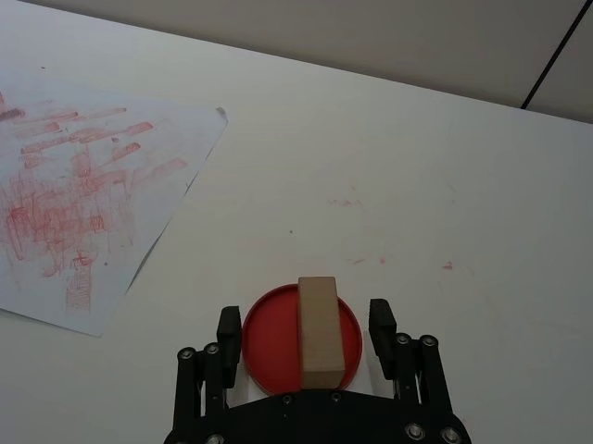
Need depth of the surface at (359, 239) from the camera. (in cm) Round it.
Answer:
25
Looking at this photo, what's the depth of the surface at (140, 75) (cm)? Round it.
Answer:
33
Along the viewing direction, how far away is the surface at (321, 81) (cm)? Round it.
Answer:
34
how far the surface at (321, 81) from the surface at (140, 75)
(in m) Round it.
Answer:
0.17
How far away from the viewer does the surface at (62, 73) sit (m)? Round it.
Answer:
0.33
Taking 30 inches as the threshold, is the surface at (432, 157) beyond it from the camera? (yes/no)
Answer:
No
